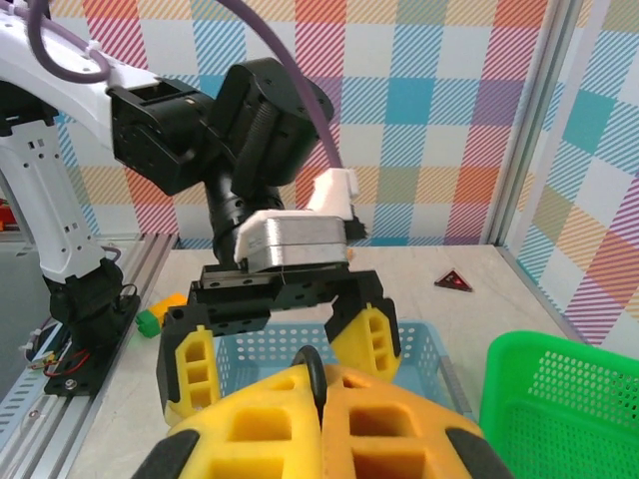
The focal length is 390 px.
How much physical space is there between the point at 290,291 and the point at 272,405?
17.1 cm

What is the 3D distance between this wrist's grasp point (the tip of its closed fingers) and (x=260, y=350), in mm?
480

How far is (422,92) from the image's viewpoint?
0.742 meters

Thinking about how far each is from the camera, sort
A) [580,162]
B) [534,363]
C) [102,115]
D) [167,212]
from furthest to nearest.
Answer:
[167,212]
[580,162]
[534,363]
[102,115]

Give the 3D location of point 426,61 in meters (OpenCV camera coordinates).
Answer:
(0.205, -0.328, 0.713)

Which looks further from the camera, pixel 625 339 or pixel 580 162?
pixel 580 162

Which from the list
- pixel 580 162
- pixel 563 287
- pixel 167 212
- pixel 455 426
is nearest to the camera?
pixel 455 426

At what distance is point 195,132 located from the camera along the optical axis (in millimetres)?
282

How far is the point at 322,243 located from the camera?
189 mm

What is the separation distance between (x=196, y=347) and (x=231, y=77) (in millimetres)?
164

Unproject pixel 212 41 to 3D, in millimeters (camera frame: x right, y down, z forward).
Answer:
(-178, -346, 675)

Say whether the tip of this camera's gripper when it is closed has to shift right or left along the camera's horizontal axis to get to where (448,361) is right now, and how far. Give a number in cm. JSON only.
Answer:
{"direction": "right", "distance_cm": 16.4}

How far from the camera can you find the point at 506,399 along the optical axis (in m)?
0.520

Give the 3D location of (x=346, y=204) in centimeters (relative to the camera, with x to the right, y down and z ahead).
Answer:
(1.6, -1.9, 20.2)

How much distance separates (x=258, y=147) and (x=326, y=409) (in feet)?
0.656

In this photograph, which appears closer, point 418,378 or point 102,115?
point 102,115

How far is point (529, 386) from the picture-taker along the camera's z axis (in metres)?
0.518

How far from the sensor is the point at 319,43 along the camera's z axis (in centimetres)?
68.5

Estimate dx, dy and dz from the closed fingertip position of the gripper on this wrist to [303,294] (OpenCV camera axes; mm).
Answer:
(-9, 0, 162)

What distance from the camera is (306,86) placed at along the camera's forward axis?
0.709ft

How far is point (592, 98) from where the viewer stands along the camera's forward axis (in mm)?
633

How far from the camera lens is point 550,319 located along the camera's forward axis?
2.187ft

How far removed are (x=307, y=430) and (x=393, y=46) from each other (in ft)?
2.463

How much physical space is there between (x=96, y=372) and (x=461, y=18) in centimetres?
81.2

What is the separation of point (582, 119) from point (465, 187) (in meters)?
0.249

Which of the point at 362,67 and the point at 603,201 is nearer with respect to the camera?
the point at 603,201

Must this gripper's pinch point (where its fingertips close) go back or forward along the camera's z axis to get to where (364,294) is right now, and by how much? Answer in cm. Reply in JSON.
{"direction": "forward", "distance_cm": 16.2}
